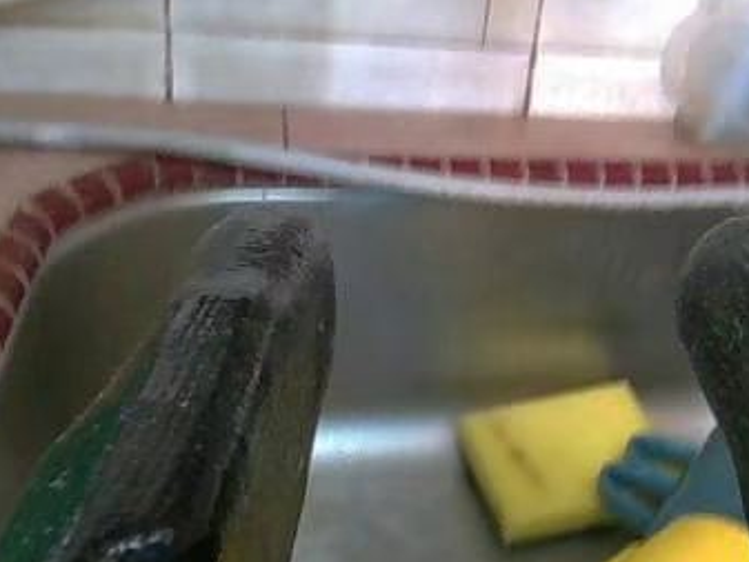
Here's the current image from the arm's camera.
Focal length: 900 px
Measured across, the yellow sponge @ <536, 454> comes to 74 millimetres.
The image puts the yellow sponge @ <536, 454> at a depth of 439 millimetres.
